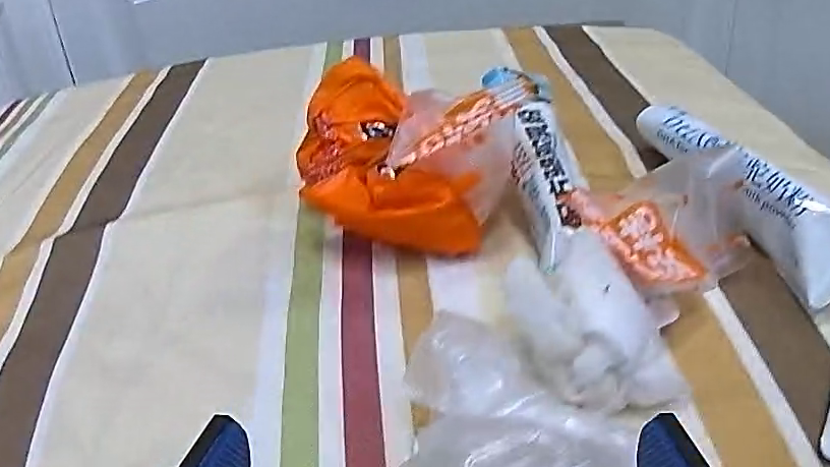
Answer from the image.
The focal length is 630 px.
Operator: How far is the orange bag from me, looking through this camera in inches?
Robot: 8.6 inches
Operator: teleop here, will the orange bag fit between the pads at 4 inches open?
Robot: Yes
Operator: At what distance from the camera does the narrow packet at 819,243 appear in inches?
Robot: 8.0 inches
